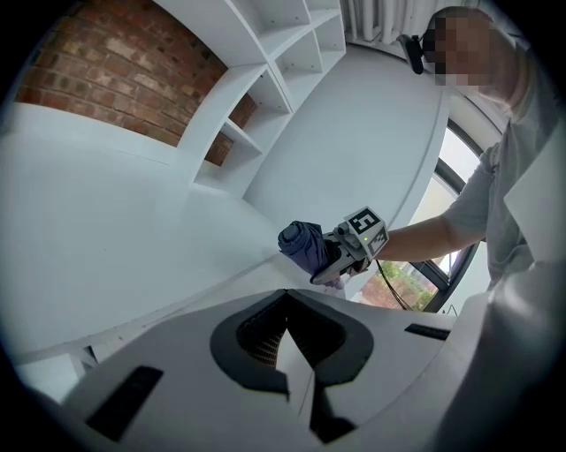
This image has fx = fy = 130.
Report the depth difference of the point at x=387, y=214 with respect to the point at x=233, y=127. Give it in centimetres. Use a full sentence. Along the viewing axis, the point at x=387, y=214 lies beyond the point at x=233, y=127 by 30.2 cm.
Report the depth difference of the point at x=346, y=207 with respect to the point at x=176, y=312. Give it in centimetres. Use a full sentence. Along the viewing axis, the point at x=346, y=207 lies beyond the point at x=176, y=312 by 66.5 cm.
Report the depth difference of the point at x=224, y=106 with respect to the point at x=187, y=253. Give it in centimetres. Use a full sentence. Along the viewing axis, the point at x=224, y=106 lies beyond the point at x=187, y=253 by 16.0 cm.
